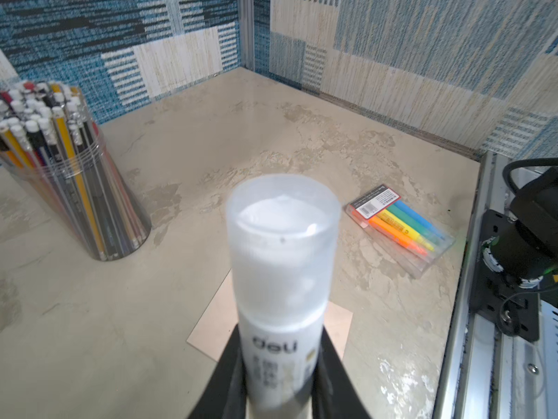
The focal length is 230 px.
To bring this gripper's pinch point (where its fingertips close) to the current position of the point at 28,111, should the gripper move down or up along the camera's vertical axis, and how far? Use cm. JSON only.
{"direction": "up", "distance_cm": 12.2}

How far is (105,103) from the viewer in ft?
1.740

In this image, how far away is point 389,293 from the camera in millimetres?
310

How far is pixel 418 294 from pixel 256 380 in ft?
1.035

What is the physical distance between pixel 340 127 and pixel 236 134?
24.7cm

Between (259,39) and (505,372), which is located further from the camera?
(259,39)

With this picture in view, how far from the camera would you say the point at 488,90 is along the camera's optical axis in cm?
47.3

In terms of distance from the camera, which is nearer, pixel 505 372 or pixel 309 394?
pixel 309 394

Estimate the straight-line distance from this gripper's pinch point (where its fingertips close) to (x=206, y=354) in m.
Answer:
0.202

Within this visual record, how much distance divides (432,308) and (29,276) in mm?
510

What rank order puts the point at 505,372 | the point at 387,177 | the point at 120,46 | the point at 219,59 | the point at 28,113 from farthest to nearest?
the point at 219,59 > the point at 120,46 > the point at 387,177 > the point at 505,372 > the point at 28,113

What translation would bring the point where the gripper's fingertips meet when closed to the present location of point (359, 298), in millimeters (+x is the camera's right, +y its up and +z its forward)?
(103, -58, 208)

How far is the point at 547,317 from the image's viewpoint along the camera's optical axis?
0.993ft

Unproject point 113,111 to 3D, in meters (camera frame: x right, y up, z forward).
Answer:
(-0.390, 0.217, 0.549)

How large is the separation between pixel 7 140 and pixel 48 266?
18.9 cm

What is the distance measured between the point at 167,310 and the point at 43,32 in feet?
1.686

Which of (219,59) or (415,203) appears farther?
(219,59)

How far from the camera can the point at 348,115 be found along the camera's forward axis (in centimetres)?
59.4

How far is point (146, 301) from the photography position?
0.285 metres

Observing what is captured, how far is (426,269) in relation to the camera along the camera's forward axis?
328 mm

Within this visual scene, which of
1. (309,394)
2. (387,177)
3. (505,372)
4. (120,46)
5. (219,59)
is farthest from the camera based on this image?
(219,59)

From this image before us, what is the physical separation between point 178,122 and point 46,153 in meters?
0.357

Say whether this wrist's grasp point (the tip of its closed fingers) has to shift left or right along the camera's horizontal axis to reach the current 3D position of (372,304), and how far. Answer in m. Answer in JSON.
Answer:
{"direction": "right", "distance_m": 0.118}

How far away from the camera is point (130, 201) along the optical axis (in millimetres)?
300

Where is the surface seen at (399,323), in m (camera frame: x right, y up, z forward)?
(0.147, -0.129, 0.288)

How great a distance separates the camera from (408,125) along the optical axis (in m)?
0.603

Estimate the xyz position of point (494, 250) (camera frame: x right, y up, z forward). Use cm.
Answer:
(30.3, -5.4, 32.9)
